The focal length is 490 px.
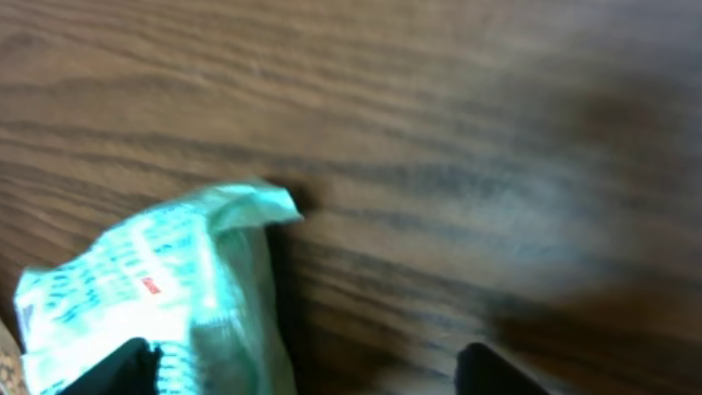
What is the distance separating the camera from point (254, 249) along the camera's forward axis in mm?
112

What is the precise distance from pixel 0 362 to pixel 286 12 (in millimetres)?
154

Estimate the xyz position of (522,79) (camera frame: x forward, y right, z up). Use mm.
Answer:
(103, 36, 25)

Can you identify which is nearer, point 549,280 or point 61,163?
point 549,280

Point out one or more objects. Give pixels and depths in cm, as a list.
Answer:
- teal packet (190,313): 9.7 cm

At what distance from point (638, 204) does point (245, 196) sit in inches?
3.22

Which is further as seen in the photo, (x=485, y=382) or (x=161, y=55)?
(x=161, y=55)

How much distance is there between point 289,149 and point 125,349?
0.217ft

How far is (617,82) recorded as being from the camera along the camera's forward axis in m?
0.096

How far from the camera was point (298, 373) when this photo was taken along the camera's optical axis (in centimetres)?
13.2

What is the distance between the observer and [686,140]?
3.61 inches

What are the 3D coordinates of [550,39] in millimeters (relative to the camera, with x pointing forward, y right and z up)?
(101, 41, 32)

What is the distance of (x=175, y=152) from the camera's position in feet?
0.488

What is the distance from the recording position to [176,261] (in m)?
0.102

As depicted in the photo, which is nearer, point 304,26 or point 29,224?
point 304,26

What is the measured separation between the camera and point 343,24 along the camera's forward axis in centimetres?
12.1

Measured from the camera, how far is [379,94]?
11.8 centimetres
